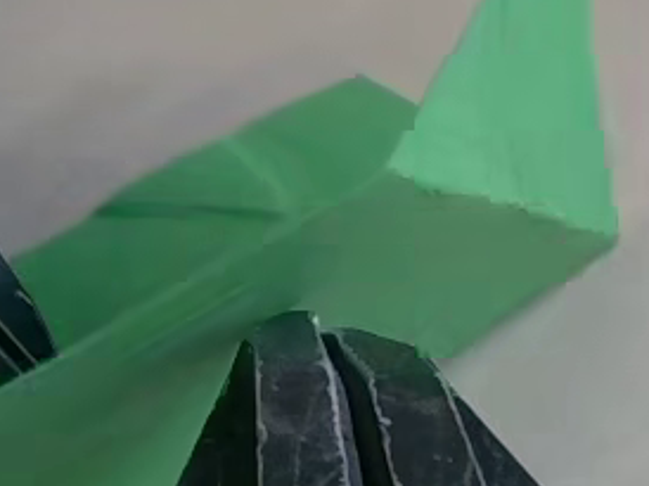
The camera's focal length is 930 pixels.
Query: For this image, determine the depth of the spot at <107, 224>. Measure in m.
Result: 0.188 meters
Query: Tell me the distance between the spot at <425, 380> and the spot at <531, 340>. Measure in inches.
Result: 3.3 inches
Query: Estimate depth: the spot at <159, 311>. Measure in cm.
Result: 10.2 centimeters
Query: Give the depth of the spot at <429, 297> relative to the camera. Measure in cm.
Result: 13.9 centimeters
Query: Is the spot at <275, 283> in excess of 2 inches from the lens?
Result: yes
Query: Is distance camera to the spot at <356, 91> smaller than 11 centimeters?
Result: no
